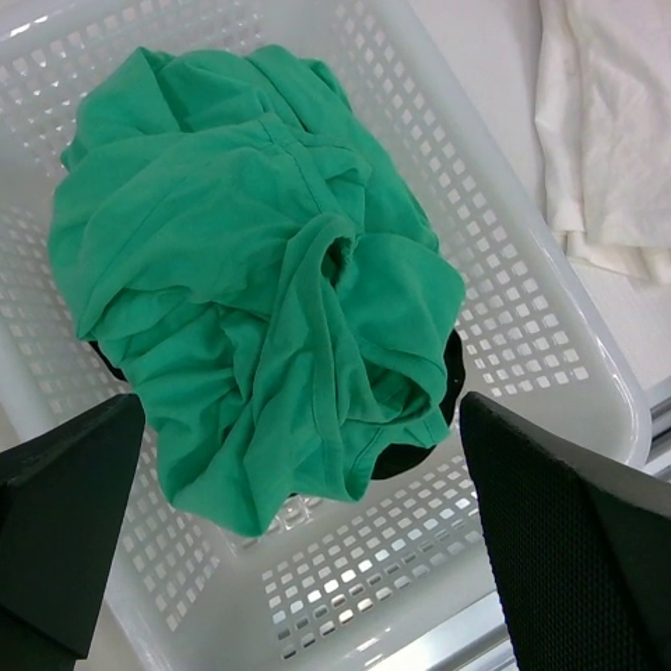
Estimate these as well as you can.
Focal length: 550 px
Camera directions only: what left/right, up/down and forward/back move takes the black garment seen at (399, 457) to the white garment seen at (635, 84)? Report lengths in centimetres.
right: 16.5 centimeters / up: 23.3 centimeters / forward: 4.6 centimeters
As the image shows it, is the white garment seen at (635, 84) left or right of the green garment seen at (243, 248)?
right
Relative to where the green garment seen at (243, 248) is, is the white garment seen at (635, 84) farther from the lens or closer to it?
farther
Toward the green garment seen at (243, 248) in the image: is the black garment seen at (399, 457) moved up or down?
up
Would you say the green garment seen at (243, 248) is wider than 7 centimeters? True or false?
true
